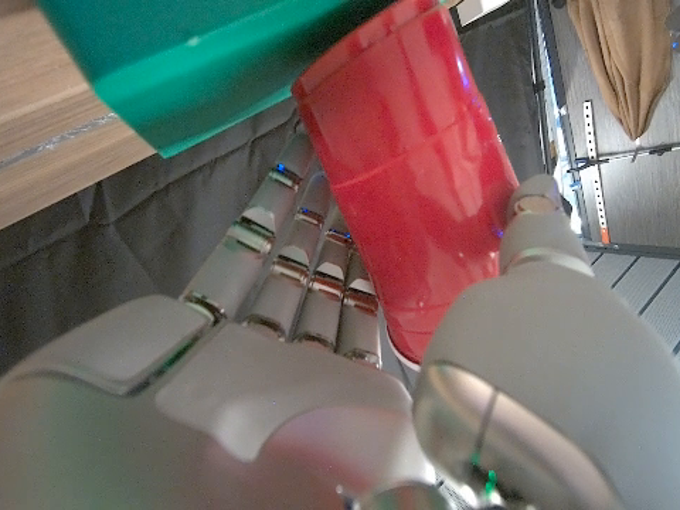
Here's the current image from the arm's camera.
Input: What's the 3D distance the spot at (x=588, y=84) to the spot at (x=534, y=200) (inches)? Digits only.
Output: 88.5
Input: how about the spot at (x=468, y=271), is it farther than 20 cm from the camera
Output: no
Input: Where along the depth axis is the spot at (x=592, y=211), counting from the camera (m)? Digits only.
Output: 2.024
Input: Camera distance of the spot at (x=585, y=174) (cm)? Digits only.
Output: 195.2
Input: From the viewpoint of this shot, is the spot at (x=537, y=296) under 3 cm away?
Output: no
